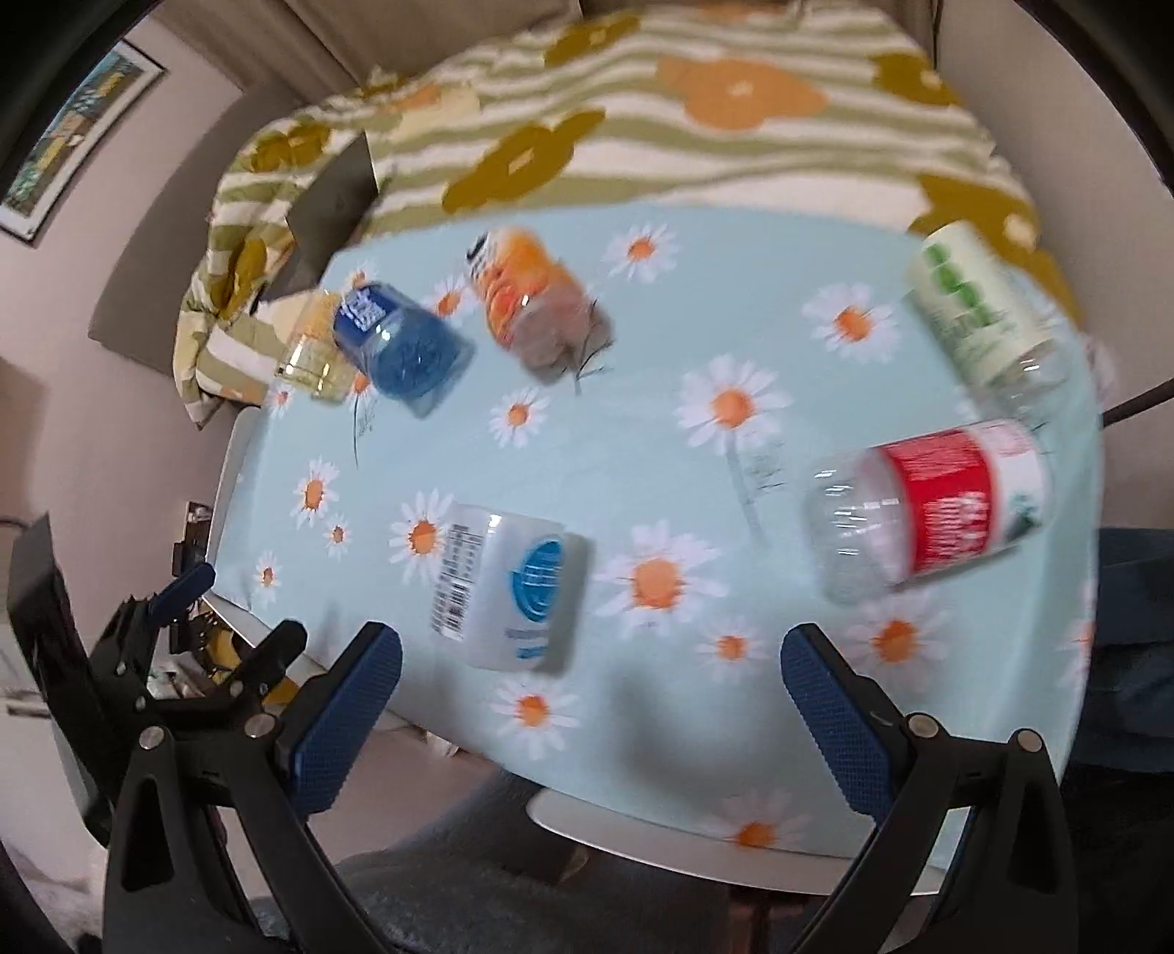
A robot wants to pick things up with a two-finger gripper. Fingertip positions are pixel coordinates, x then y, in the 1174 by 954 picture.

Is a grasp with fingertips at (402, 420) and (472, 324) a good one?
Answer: No

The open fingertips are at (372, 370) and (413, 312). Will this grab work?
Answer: No

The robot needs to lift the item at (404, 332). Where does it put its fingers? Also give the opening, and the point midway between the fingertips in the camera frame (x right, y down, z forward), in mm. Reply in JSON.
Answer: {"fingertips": [[357, 386], [423, 292]], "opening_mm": 83, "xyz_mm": [-143, -115, 286]}

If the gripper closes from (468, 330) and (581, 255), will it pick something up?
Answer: Yes

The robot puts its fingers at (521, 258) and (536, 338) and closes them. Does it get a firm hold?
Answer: No

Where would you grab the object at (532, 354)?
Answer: [[482, 328], [575, 262]]

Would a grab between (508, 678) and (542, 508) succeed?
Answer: Yes

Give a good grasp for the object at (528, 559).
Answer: [[492, 674], [525, 505]]

